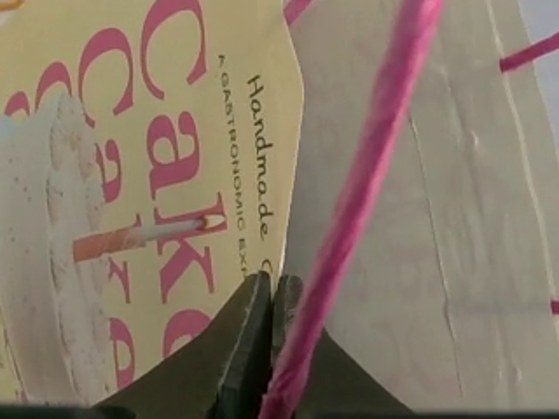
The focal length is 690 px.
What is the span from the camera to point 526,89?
8.40 inches

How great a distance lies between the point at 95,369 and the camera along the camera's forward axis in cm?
22.7

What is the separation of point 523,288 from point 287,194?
112 millimetres

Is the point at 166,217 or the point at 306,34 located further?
the point at 306,34

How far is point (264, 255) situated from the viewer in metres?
0.150

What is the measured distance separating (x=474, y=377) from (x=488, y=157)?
7.5cm

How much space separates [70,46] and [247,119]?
0.333ft

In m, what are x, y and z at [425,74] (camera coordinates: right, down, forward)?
(0.051, -0.047, 0.237)

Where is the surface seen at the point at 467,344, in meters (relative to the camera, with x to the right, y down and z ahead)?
(0.065, 0.047, 0.233)

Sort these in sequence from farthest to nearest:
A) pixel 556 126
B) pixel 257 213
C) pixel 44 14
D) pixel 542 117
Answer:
1. pixel 556 126
2. pixel 44 14
3. pixel 542 117
4. pixel 257 213

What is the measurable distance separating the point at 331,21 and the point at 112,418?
202mm

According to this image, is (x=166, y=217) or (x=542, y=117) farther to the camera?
(x=542, y=117)

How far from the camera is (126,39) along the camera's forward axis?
0.200 metres

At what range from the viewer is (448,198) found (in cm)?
23.9

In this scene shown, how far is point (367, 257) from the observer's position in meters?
0.270

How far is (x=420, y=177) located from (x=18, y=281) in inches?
6.50

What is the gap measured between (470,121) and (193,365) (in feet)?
0.535

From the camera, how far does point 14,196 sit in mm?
275

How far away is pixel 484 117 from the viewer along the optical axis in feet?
0.738

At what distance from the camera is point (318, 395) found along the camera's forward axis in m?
0.083

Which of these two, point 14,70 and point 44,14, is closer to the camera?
point 44,14

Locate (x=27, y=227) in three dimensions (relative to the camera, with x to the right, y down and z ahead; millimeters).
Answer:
(-97, 7, 267)

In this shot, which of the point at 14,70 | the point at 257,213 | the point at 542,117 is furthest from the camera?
the point at 14,70
